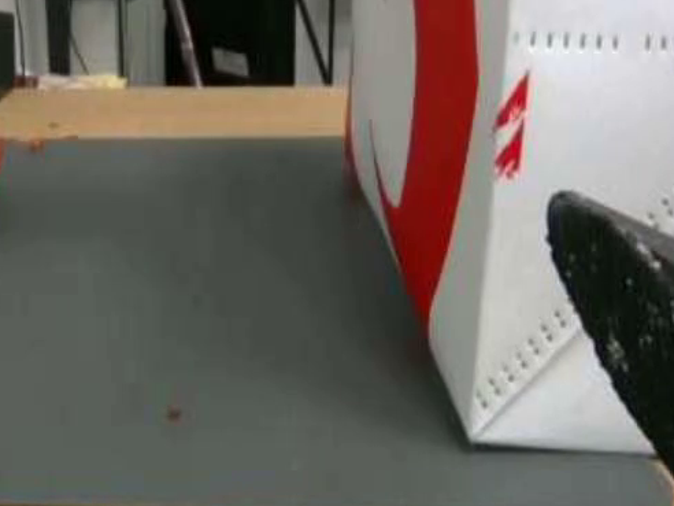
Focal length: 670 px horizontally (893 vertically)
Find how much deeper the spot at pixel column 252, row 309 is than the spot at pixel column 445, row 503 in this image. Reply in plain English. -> Approximately 0.096 metres.
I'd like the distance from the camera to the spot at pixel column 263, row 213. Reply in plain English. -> Looks like 0.401 metres.
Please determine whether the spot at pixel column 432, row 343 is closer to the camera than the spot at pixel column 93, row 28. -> yes
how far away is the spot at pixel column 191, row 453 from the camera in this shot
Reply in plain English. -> The spot at pixel column 191, row 453 sits about 0.207 metres away.
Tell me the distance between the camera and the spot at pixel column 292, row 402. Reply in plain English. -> 0.235 metres.
